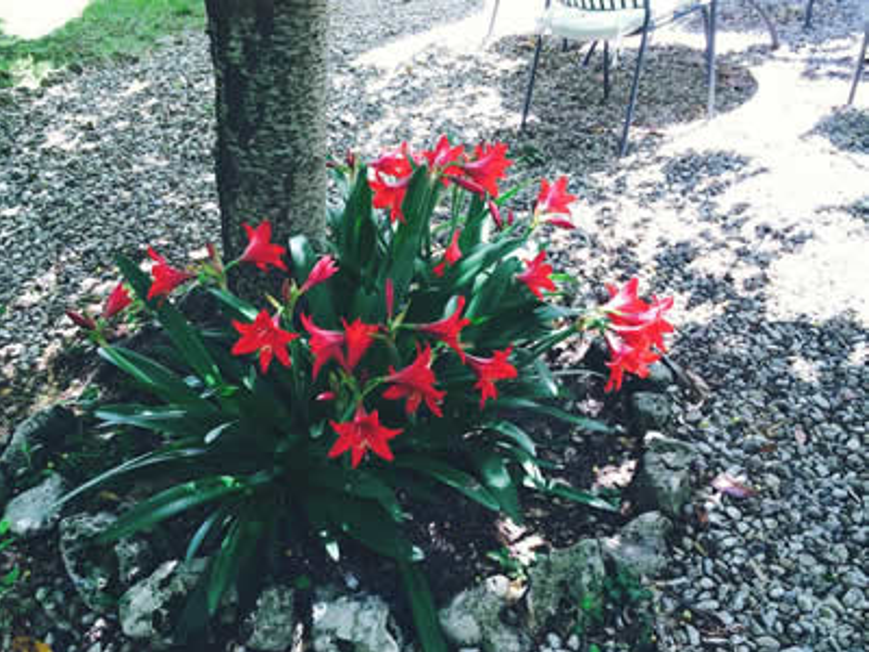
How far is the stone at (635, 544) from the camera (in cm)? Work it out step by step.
Opposite edges: (600, 540), (668, 540)
Actual size ~ 19.5 cm
Size in pixels = 668 - 600 = 68 px
Focal length ~ 780 px
Distance from the camera = focal length * actual size / size in pixels = 780 * 19.5 / 68 = 223.7 cm
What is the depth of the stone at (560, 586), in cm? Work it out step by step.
Opposite edges: (599, 540), (530, 633)
Actual size ~ 30.6 cm
Size in pixels = sqrt((599 - 530)**2 + (633 - 540)**2) = 116 px
Distance from the camera = focal length * actual size / size in pixels = 780 * 30.6 / 116 = 205.8 cm
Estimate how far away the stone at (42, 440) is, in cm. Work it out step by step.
Opposite edges: (0, 462), (74, 412)
Actual size ~ 27.7 cm
Size in pixels = sqrt((74 - 0)**2 + (462 - 412)**2) = 89 px
Distance from the camera = focal length * actual size / size in pixels = 780 * 27.7 / 89 = 242.8 cm
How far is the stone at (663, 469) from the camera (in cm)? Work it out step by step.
Opposite edges: (674, 438), (656, 509)
Actual size ~ 22.1 cm
Size in pixels = sqrt((674 - 656)**2 + (509 - 438)**2) = 73 px
Distance from the camera = focal length * actual size / size in pixels = 780 * 22.1 / 73 = 236.1 cm
